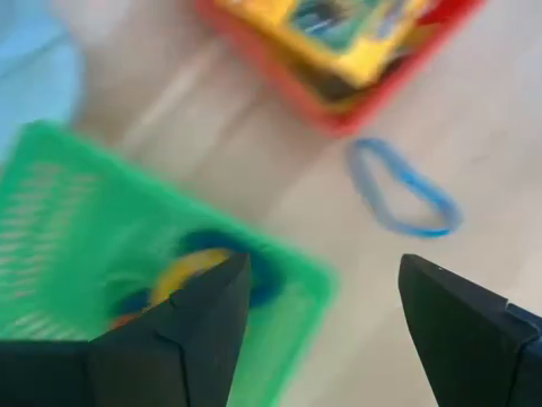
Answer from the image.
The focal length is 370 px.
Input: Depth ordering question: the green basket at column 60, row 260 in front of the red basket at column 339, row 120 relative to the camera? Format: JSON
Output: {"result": false}
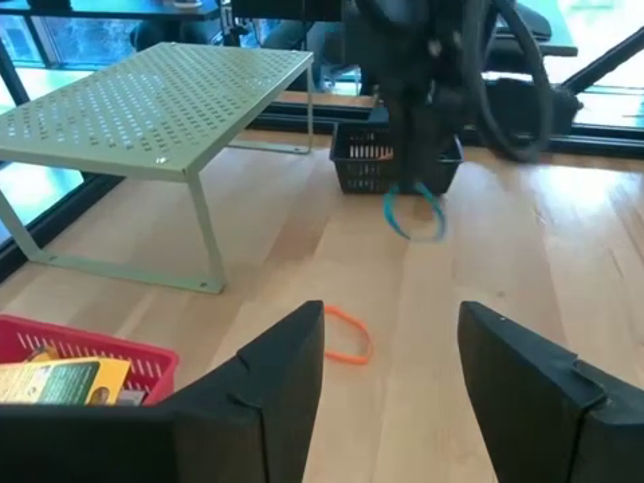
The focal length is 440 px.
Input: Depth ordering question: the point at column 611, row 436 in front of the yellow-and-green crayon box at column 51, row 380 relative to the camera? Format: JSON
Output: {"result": true}
